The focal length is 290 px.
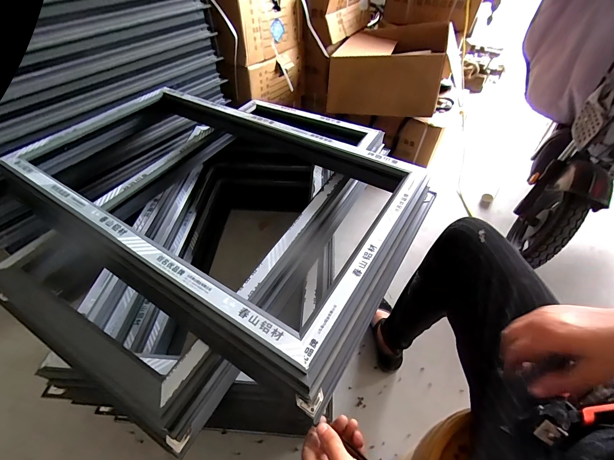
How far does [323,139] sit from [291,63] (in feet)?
2.899

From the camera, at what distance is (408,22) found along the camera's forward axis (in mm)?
1450

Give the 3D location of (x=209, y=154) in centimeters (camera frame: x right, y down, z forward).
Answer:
(-31.7, -24.5, 94.2)

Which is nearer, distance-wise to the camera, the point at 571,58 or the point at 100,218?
the point at 100,218

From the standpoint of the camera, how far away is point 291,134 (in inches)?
28.45

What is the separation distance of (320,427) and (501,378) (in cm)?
26.5

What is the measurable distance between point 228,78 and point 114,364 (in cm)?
108.9

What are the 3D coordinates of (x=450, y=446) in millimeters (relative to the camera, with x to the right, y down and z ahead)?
(224, 340, 447)

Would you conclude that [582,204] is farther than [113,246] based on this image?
Yes

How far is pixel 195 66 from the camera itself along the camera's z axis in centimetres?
106.7

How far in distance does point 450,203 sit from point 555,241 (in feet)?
2.222

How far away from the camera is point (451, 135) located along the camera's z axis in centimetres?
137.3

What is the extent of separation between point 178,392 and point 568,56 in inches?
60.23

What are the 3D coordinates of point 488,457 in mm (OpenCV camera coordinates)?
(224, 281, 352)

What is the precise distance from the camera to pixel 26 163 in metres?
0.643

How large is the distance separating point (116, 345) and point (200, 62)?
3.338ft

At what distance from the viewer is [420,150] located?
157.0cm

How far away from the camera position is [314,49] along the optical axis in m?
1.362

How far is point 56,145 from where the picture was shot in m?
0.725

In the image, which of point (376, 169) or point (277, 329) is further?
point (376, 169)

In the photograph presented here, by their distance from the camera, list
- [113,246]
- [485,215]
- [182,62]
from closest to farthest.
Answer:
[113,246] → [182,62] → [485,215]

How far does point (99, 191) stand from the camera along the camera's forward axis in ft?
3.110

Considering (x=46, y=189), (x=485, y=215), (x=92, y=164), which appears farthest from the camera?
(x=485, y=215)
